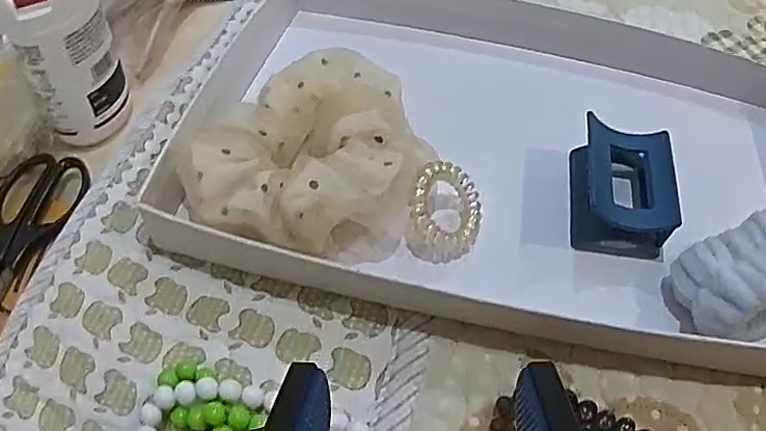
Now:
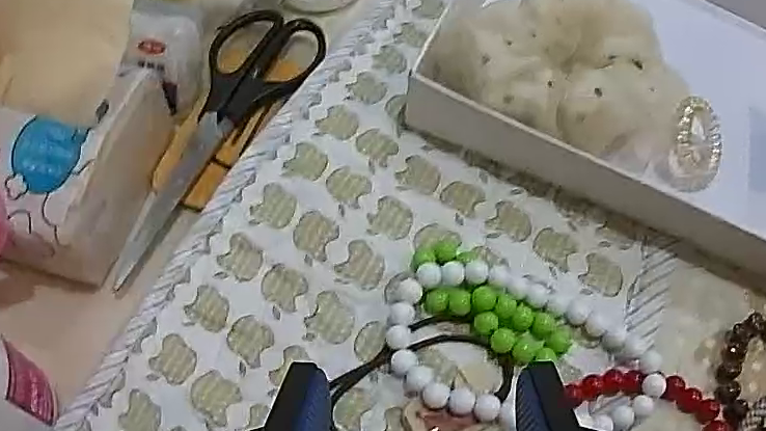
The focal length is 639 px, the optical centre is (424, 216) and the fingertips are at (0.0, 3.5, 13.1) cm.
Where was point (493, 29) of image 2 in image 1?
[215, 139]
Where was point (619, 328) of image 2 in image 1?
[359, 424]
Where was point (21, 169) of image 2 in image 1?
out of view
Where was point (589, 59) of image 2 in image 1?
[319, 147]
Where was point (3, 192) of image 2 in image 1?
out of view
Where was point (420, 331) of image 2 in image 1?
out of view
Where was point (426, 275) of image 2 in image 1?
[162, 398]
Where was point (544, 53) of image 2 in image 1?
[272, 151]
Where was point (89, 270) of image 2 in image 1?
out of view
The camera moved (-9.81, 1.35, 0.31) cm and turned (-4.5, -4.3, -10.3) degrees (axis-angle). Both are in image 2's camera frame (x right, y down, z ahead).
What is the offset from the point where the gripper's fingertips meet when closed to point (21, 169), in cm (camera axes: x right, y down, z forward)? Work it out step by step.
Match in image 1: out of view, so can't triangulate
Estimated depth ≈ 21.6 cm
Right of the camera ≈ -15.9 cm
Down from the camera ≈ -1.8 cm
From the fingertips = (right, down, depth) − fingertips = (-15.9, -1.8, 21.6) − (0.0, 3.5, 13.1) = (-15.9, -5.3, 8.5) cm
Between the fingers? no
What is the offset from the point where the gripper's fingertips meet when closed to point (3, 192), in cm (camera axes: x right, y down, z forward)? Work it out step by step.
Match in image 1: out of view, so can't triangulate
Estimated depth ≈ 21.3 cm
Right of the camera ≈ -16.6 cm
Down from the camera ≈ -0.9 cm
From the fingertips = (right, down, depth) − fingertips = (-16.6, -0.9, 21.3) − (0.0, 3.5, 13.1) = (-16.6, -4.4, 8.2) cm
Between the fingers? no
